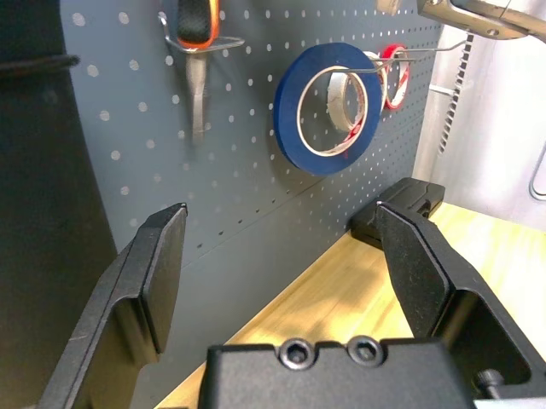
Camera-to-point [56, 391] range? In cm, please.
5.9 centimeters.

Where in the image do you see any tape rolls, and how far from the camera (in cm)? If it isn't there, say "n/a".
[331, 105], 37.8 centimeters

